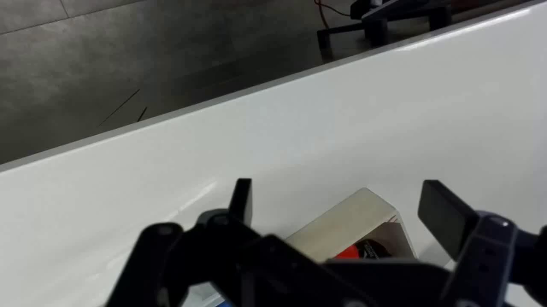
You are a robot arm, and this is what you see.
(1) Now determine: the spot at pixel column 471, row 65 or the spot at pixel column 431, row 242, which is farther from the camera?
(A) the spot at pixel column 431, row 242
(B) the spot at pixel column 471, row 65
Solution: A
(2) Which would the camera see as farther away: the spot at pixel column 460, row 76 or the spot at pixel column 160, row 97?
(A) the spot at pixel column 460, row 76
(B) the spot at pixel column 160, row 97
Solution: B
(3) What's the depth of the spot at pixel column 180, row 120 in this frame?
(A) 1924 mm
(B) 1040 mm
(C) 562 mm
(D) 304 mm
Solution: D
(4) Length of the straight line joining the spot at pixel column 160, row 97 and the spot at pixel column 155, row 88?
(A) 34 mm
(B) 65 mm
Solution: A
